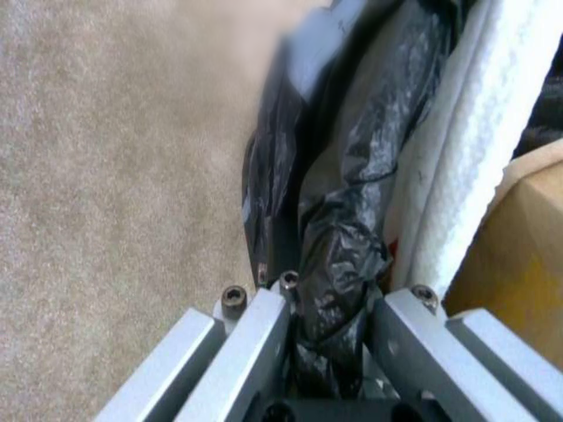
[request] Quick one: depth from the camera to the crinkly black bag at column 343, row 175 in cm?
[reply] Around 7.7cm
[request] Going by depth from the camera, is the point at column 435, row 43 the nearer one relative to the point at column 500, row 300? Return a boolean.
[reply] True
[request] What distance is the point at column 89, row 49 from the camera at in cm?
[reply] Around 32.8cm
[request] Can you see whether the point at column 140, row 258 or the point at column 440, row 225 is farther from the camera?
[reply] The point at column 140, row 258
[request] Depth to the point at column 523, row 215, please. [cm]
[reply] Around 10.8cm
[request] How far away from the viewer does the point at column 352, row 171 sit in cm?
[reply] Around 7.6cm
